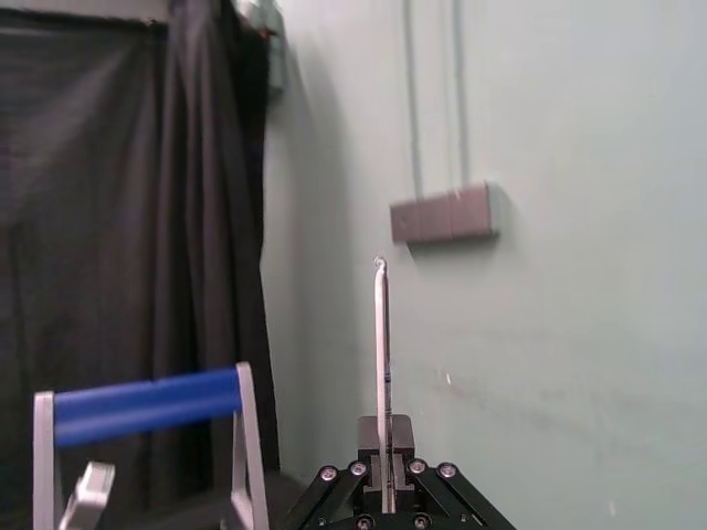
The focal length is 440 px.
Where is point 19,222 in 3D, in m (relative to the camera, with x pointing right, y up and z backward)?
(-0.920, 0.135, -1.170)

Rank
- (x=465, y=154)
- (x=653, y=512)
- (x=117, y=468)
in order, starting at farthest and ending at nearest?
1. (x=117, y=468)
2. (x=465, y=154)
3. (x=653, y=512)

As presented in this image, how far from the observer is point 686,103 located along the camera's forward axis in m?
0.543

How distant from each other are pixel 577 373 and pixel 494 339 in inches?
6.22

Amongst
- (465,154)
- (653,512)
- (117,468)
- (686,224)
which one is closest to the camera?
(686,224)

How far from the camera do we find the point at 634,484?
24.19 inches

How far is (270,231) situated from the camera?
5.122 ft

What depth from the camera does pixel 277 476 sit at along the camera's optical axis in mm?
914

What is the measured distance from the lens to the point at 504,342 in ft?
2.572

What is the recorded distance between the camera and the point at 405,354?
1002mm

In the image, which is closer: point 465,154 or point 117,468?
point 465,154

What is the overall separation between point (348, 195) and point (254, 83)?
0.447m

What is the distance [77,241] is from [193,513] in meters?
0.834

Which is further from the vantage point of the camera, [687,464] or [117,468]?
[117,468]

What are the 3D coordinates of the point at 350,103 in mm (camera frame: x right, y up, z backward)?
(-18, 439, -1127)

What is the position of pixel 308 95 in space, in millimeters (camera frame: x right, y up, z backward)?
(-147, 529, -1298)

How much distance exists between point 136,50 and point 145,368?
36.48 inches

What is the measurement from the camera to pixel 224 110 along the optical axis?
1.090 m

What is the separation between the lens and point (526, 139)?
2.383 feet

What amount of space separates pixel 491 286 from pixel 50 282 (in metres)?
1.160

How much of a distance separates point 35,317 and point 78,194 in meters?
0.357

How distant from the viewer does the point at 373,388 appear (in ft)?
3.642

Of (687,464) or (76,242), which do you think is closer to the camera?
(687,464)
